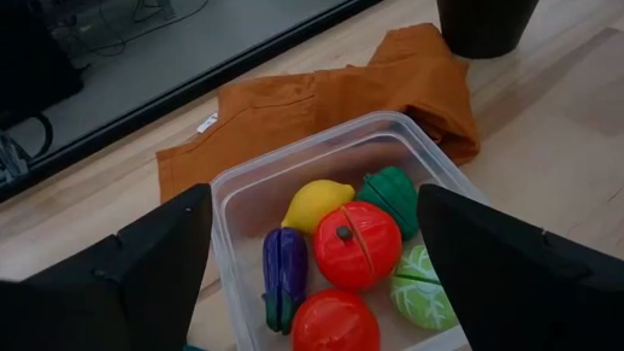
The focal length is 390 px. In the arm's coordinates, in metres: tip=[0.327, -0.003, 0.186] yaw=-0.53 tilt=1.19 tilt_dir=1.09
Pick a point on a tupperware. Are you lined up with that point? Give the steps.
Tupperware: at (307, 148)
Spot straight below the gripper: below the image
Gap right in the image ≈ -0.006 m
Gap up in the image ≈ 0.152 m
Image right, in the arm's axes = (cos(yaw), sin(yaw)) = (cos(-0.53), sin(-0.53)) = (0.863, -0.506)
Image up, in the arm's axes = (-sin(yaw), cos(yaw)) = (0.506, 0.863)
Move = gap right × image right + gap up × image up = -0.006 × (0.863, -0.506) + 0.152 × (0.506, 0.863) = (0.072, 0.134) m
Target = tip + move = (0.327, -0.003) + (0.072, 0.134) = (0.399, 0.131) m
Distance to move = √(0.072² + 0.134²) = 0.152 m
Lined up (within 0.02 m)? 0.152 ≥ 0.02, so no
